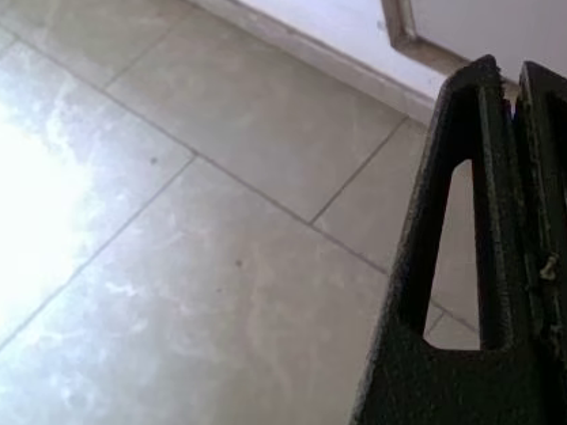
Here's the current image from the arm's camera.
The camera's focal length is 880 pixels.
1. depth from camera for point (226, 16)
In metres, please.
1.938 metres
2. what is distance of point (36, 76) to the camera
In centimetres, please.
199.8 centimetres
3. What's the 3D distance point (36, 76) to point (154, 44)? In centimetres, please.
25.9 centimetres
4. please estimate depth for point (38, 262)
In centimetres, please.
173.2 centimetres
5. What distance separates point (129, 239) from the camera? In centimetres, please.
171.3 centimetres
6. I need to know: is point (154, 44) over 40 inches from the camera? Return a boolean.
True
